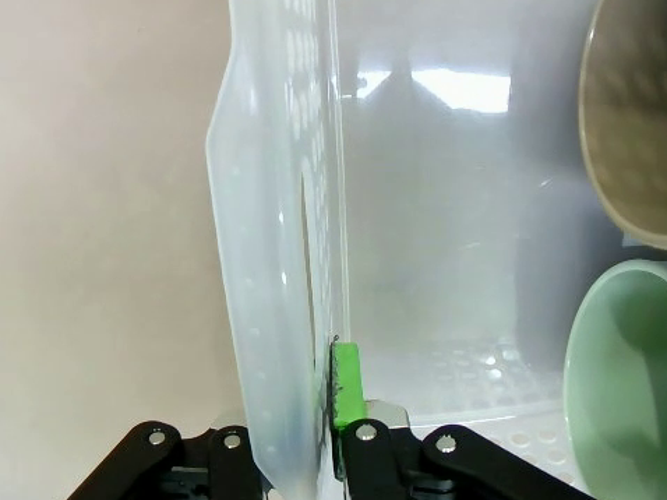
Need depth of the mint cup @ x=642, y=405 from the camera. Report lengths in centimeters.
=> Its depth is about 17 centimeters.
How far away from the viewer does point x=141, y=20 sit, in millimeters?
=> The camera is 150 millimeters from point x=141, y=20.
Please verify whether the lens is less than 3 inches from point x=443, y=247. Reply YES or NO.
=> NO.
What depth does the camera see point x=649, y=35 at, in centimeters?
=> It's about 14 centimeters away.
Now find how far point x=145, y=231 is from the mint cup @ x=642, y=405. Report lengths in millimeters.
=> Best guess: 204 millimeters.
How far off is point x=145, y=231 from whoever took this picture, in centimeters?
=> Roughly 18 centimeters.
